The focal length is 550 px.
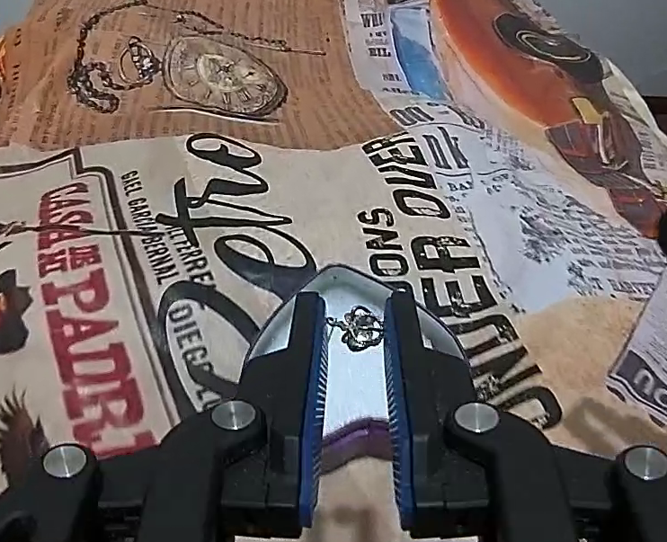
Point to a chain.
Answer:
(359,328)

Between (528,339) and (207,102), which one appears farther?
(207,102)

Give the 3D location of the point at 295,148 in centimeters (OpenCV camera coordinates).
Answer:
(-3.2, -10.0, 44.7)

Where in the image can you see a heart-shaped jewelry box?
[351, 384]

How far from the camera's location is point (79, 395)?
238 millimetres

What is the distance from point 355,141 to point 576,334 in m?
0.260

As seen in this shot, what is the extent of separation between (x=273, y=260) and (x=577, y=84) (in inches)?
19.76

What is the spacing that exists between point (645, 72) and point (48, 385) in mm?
2108

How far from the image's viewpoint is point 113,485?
0.073 metres

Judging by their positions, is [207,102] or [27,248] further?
[207,102]

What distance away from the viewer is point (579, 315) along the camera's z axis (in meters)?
0.281

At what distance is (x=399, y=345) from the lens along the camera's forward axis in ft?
0.339

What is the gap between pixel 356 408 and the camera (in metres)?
0.234

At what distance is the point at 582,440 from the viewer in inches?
8.81

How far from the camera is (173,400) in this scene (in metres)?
0.257

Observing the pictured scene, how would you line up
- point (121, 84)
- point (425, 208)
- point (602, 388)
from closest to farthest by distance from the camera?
point (602, 388) → point (425, 208) → point (121, 84)

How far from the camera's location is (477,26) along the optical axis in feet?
2.187

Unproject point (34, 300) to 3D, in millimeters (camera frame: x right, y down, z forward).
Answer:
(-159, 22, 266)

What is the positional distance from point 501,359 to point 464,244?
0.093m
